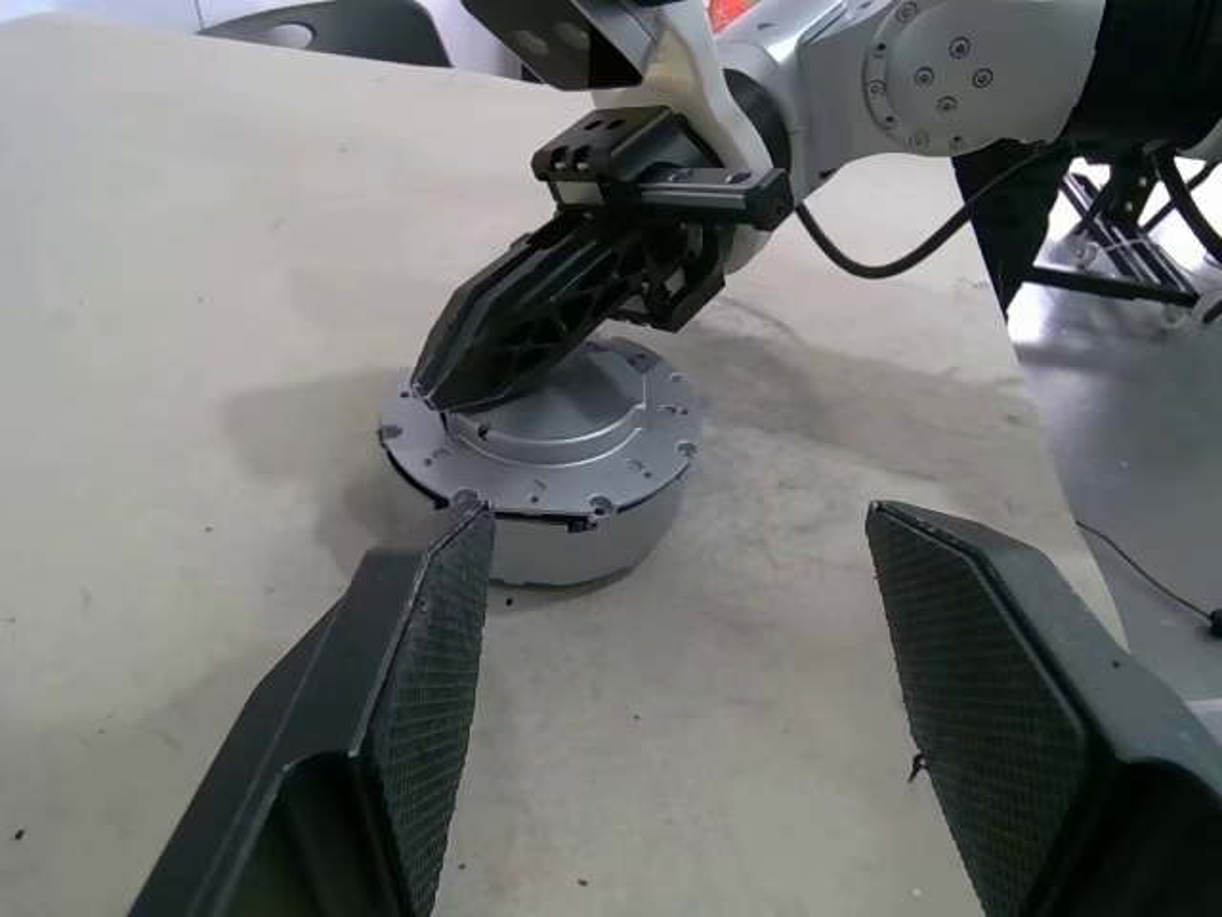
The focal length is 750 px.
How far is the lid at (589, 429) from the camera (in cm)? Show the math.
Physical span ≈ 9.2 cm
Endpoints: (403, 473), (697, 405)
Span in pixels = √((697 − 403)² + (473 − 405)²) = 302 px
Distance = focal length × physical span / span in pixels = 750 × 9.2 / 302 = 22.8 cm
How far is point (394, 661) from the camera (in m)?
0.07
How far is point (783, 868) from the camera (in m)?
0.17
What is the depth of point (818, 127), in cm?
24.4
